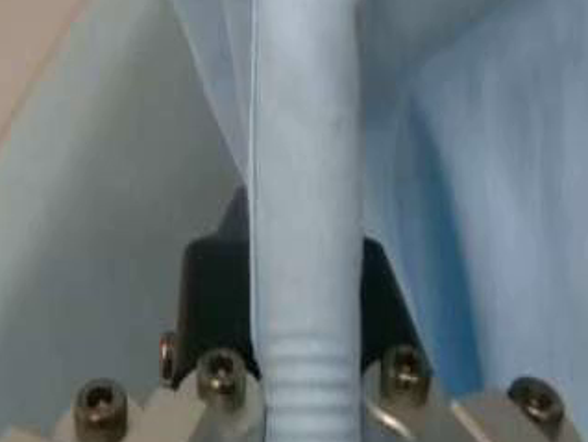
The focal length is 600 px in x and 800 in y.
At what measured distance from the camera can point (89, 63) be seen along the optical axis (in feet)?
2.194

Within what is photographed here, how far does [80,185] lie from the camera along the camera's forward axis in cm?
59.5

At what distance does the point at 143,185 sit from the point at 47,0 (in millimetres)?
219

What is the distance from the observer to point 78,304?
57.0 centimetres

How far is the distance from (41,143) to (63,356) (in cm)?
17.5

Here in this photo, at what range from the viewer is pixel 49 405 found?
52.5 centimetres

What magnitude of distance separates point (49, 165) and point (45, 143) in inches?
1.04

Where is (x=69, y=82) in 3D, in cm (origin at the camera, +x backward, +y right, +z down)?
(-65.6, -25.5, -11.8)

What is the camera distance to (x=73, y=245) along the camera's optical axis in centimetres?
57.5

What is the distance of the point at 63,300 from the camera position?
556 mm

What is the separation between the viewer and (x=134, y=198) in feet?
2.148

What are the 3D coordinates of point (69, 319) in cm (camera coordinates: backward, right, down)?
(-55.7, -21.7, 7.1)

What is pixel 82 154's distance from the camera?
0.608 m

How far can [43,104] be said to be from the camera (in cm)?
64.1

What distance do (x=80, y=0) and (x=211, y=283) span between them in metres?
0.728

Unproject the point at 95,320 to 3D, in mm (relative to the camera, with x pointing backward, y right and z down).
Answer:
(-585, -201, 76)
